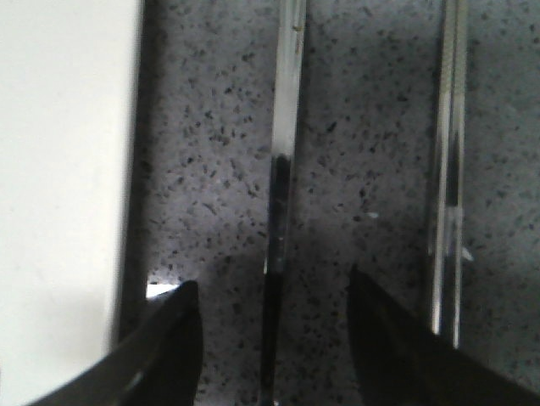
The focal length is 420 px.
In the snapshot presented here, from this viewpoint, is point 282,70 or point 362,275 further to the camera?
point 282,70

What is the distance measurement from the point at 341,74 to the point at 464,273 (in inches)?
2.95

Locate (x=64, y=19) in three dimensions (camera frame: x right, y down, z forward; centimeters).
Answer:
(-6.6, -5.9, 13.3)

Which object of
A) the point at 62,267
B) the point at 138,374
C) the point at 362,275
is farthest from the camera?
the point at 62,267

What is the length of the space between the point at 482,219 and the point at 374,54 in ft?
0.207

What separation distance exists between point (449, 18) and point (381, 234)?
0.238 feet

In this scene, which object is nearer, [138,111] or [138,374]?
[138,374]

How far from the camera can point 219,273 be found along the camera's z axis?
0.135 metres

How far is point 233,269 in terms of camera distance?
5.31 inches

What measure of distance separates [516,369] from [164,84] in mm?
144

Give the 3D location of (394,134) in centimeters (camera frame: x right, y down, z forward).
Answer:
(4.0, -2.2, 13.5)

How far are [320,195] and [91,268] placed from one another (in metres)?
0.077

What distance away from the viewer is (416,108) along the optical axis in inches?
5.32

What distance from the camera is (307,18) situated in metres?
0.135

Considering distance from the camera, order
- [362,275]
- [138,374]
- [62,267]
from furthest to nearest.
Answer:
[62,267] > [362,275] > [138,374]

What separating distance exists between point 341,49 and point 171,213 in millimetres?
76

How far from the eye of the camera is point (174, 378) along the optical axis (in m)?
0.083

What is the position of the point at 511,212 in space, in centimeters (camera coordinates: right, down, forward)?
(7.7, 0.3, 13.5)

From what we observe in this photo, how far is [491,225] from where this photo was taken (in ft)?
0.444

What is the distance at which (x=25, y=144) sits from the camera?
0.133m

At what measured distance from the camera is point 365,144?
0.135 meters

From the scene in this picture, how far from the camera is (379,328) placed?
0.086 meters
